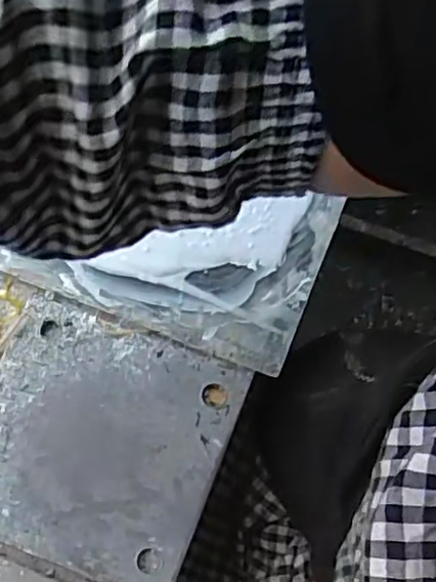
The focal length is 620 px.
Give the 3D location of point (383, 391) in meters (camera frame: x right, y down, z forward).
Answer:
(0.133, 0.088, 0.535)

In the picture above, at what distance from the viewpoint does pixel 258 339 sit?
1.710 feet

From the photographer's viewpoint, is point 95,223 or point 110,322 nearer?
point 95,223

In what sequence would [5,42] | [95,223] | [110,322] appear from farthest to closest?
[110,322] → [95,223] → [5,42]

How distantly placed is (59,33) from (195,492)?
33.6cm

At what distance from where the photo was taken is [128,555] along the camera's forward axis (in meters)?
0.429

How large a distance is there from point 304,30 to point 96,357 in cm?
31.3

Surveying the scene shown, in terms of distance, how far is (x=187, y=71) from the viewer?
0.230 meters

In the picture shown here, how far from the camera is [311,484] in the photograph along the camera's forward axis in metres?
0.532

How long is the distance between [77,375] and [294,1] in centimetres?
32.1

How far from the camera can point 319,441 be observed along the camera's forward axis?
537 millimetres

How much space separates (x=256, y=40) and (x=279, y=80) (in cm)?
1.5

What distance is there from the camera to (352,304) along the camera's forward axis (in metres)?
1.311

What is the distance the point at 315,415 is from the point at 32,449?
24.4 centimetres

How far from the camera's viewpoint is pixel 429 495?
27.4 cm

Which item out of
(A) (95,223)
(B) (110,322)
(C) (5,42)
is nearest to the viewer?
(C) (5,42)

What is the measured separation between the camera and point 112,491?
44.6cm

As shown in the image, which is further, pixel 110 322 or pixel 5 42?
pixel 110 322

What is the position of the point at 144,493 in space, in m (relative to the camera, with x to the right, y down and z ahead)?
(-0.054, 0.155, 0.451)

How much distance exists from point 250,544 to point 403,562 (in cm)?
30.7

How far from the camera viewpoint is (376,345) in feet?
1.938

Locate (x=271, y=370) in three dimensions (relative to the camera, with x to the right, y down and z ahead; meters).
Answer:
(0.041, 0.068, 0.511)
